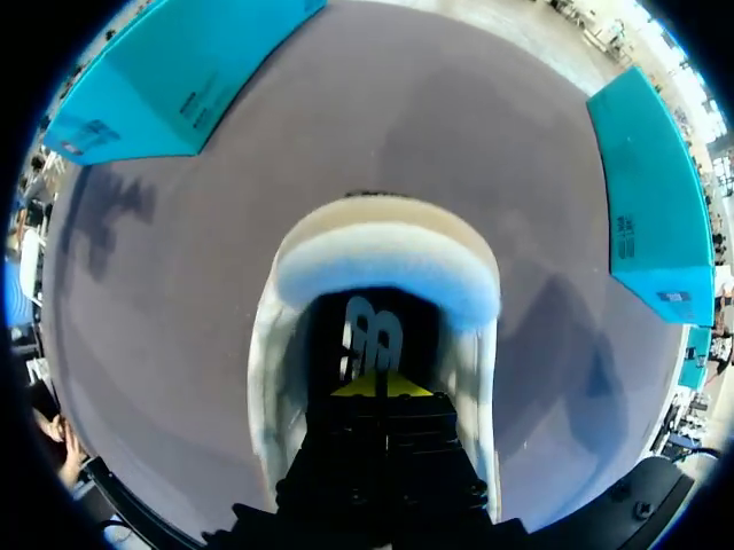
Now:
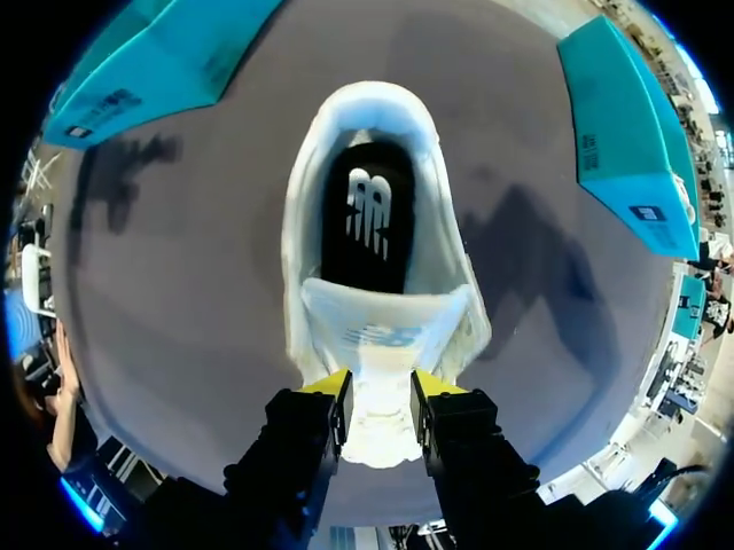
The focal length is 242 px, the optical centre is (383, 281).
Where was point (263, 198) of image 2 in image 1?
[242, 295]
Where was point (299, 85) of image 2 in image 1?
[295, 142]
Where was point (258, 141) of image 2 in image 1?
[239, 216]
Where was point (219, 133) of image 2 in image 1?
[198, 196]
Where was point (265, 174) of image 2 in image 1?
[245, 264]
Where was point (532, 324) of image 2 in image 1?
[547, 430]
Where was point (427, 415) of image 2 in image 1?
on the gripper
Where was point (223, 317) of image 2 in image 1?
[201, 414]
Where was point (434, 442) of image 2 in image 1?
on the gripper
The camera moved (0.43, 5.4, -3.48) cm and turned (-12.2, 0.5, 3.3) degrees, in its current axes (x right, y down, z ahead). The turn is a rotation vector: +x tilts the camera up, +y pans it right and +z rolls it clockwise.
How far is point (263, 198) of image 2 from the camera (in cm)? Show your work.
Same point in image 1: (242, 295)
Lens distortion: too large to triangulate
Depth by eye ≈ 17.6 cm
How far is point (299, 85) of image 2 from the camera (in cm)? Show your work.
Same point in image 1: (295, 142)
Lens distortion: too large to triangulate
Depth by eye ≈ 15.8 cm
